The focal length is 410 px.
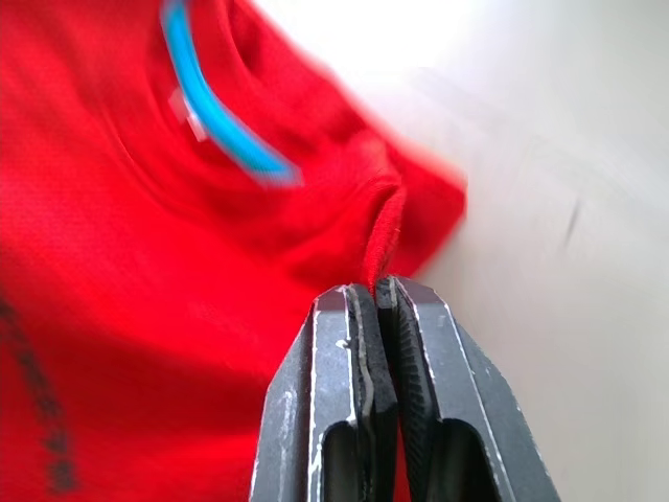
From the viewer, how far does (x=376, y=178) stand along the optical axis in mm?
122

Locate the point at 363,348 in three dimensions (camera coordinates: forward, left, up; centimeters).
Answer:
(6.9, -0.5, -1.7)

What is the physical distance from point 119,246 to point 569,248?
0.147m

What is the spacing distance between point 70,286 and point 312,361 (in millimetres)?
93

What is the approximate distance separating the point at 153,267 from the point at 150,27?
0.094 metres

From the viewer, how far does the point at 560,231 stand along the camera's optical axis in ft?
0.458

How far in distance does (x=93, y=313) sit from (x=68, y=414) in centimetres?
3.0

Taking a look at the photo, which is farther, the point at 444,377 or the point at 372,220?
the point at 372,220

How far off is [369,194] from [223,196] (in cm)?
5.0

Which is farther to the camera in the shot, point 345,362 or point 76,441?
point 76,441

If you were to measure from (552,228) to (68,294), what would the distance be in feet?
0.511

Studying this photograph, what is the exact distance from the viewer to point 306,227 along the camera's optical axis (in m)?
0.127

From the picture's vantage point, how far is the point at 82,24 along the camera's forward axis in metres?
0.154

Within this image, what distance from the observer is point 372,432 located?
6.1 cm

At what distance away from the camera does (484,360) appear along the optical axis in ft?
0.216

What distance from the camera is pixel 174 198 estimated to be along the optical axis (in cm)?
13.9

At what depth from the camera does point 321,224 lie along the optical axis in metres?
0.125

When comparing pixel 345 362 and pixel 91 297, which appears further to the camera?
pixel 91 297

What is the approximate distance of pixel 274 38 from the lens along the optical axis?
0.158m

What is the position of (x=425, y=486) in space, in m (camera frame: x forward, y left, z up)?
(0.063, -0.014, -0.037)

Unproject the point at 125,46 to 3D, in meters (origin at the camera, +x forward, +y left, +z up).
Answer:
(0.152, 0.078, 0.076)
